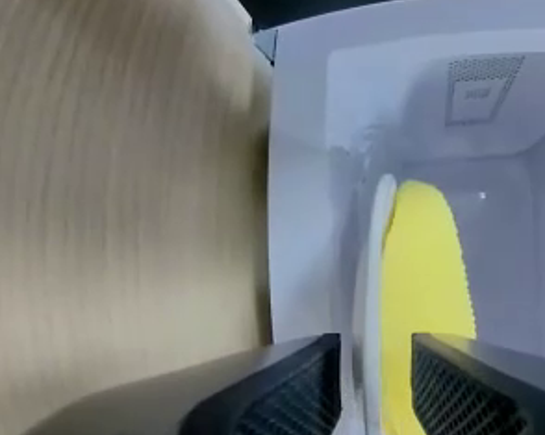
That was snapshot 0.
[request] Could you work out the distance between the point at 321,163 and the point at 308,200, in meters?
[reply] around 0.017m
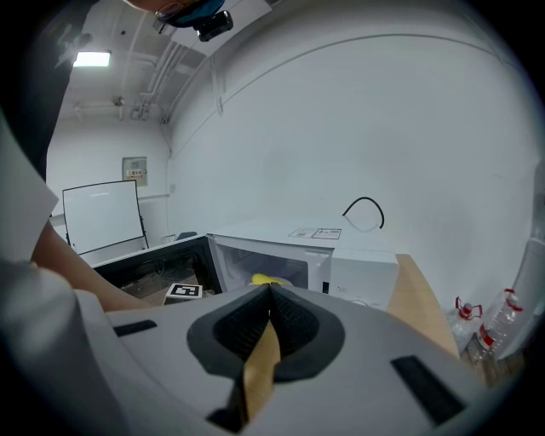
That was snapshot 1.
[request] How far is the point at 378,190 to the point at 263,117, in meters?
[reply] around 0.842m
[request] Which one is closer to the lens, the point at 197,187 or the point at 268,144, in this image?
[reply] the point at 268,144
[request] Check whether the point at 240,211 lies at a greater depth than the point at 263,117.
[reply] yep
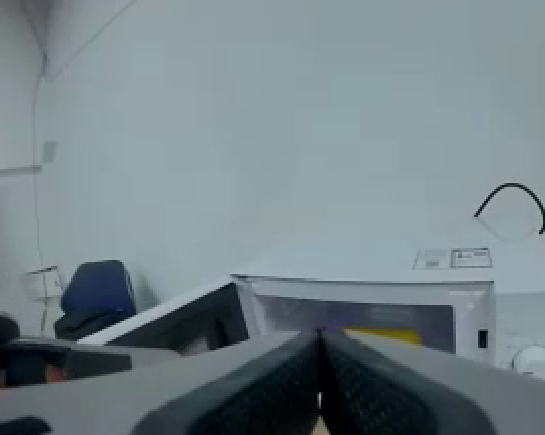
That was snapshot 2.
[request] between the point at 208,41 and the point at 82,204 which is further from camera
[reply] the point at 82,204
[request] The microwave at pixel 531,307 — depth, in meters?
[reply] around 0.211m
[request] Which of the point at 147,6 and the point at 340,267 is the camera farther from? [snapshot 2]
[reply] the point at 147,6
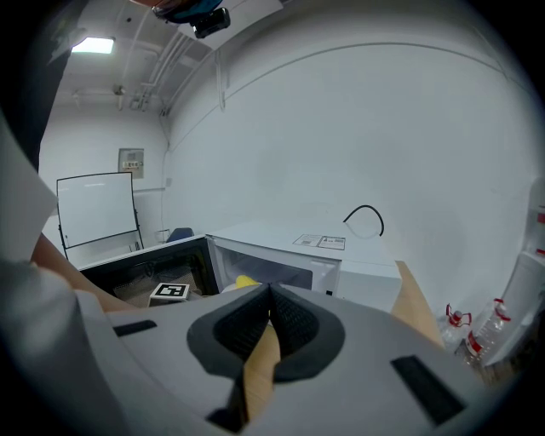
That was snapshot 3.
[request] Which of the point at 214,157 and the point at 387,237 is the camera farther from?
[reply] the point at 214,157
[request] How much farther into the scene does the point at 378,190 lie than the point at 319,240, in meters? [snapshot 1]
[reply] around 0.306m
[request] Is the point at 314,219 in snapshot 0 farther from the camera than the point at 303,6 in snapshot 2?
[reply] nope
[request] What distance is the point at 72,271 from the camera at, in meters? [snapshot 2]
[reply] around 2.145m
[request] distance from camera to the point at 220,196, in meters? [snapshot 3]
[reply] around 1.106m
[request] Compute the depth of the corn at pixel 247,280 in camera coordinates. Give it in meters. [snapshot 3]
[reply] around 0.315m
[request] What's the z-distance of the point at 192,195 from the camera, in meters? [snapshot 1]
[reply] around 1.478m
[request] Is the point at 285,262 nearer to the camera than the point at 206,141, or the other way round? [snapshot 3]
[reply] the point at 285,262
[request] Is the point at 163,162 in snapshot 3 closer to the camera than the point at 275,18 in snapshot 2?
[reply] nope
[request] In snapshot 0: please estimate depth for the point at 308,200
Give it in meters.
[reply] around 0.117m
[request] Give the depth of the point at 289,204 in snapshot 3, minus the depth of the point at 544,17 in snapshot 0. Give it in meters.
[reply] 0.705m
